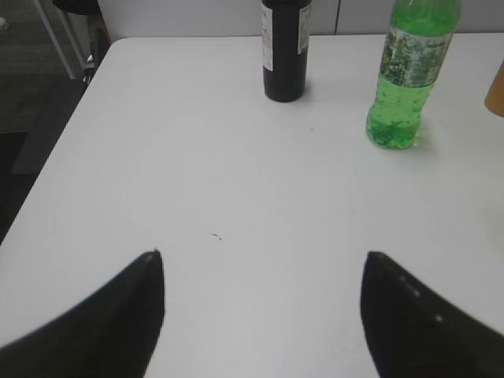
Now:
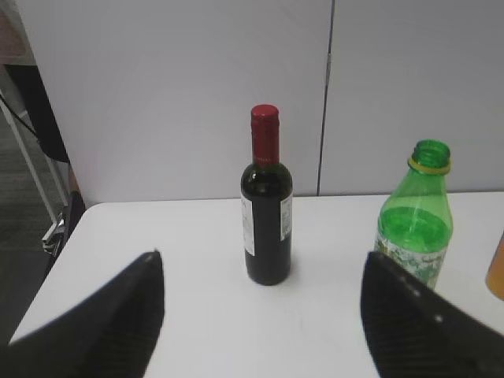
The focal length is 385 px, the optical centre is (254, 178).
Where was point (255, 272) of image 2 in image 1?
[272, 89]
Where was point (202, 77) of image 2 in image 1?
out of view
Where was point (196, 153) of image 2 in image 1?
out of view
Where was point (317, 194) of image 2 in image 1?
[335, 33]
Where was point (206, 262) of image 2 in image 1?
[228, 85]
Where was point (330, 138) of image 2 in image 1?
out of view
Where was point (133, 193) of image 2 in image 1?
[155, 29]
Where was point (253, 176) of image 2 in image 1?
out of view
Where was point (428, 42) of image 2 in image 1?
out of view
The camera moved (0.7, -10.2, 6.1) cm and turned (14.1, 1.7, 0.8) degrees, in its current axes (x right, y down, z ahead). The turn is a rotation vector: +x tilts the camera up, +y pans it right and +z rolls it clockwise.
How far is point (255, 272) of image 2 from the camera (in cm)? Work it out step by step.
In image 1: (272, 89)
Lens distortion: small
Corrected for the turn = (272, 89) rotated by (-14.1, -1.7, -0.8) degrees = (260, 185)
Shift in y = 185 − 272 = -87 px
Pixels from centre = 185 − 178 = 7 px
Depth = (focal length × move down − pixels from centre × move ahead) / shift = (385 × (-10.2) − 7 × 6.1) / (-87) = (-3927 − 42.7) / (-87) = -3969.7 / (-87) = 45.6 cm
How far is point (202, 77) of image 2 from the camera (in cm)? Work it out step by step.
In image 1: out of view, so can't triangulate
Estimated depth ≈ 51.5 cm
